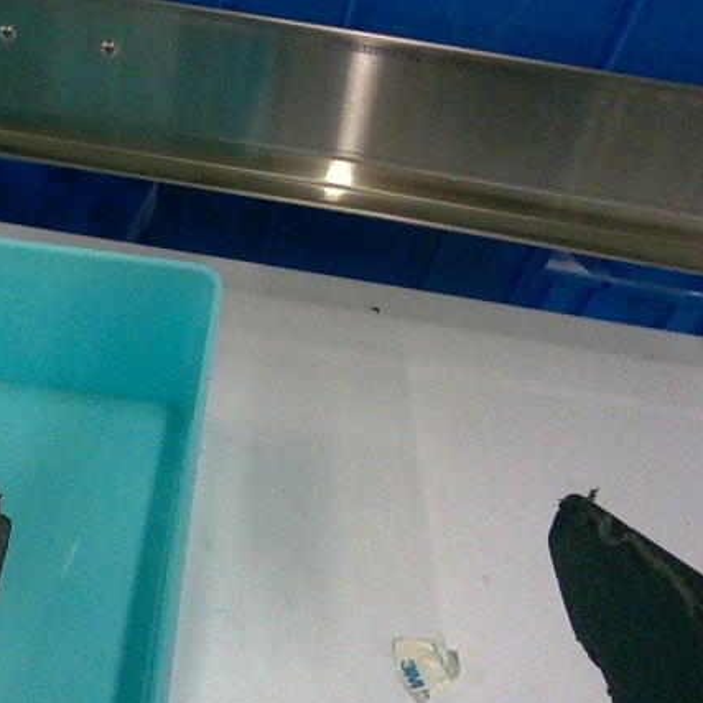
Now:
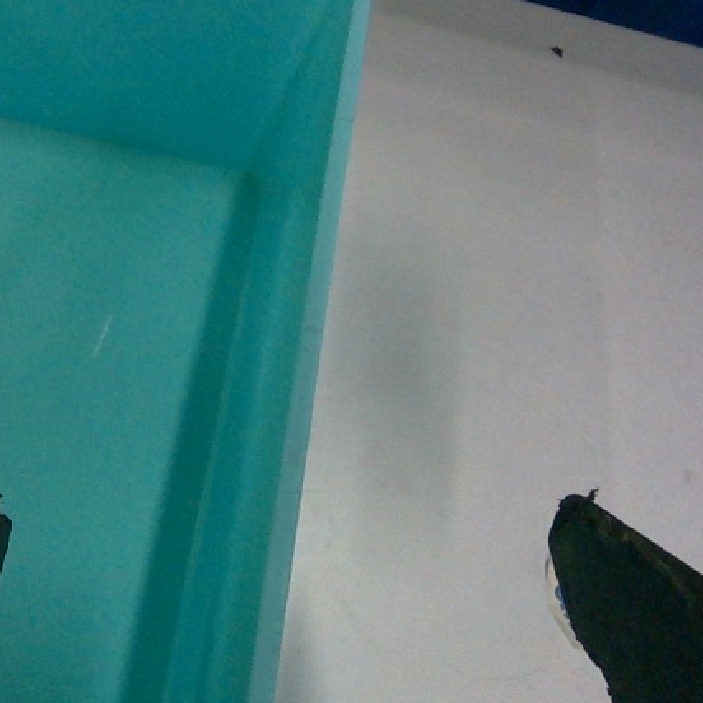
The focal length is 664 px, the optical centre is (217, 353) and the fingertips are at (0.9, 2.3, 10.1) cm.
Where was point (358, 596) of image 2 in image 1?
[264, 679]
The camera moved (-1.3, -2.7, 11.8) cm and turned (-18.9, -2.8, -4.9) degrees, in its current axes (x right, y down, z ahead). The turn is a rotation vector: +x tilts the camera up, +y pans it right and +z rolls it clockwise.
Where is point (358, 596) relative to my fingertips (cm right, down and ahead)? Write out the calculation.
Same point in image 1: (264, 679)
Lens distortion: small
With the camera's turn undone = (264, 679) rotated by (18.9, 2.8, 4.9) degrees = (274, 442)
Parallax in y = 442 − 596 = -154 px
Pixels from centre = 442 − 353 = 89 px
Depth = (focal length × move down − pixels from centre × move ahead) ÷ parallax = (664 × (-2.7) − 89 × 11.8) ÷ (-154) = (-1792.8 − 1050.2) ÷ (-154) = -2843 ÷ (-154) = 18.5 cm
Right of the camera = (x − centre x) × depth ÷ focal length = (358 − 217) × 18.5 ÷ 664 = 3.9 cm
Down from the camera = (y − centre y) × depth ÷ focal length = (596 − 353) × 18.5 ÷ 664 = 6.8 cm
From the fingertips = (right, down, depth) − fingertips = (3.9, 6.8, 18.5) − (0.9, 2.3, 10.1) = (3.0, 4.5, 8.4) cm
Between the fingers? no
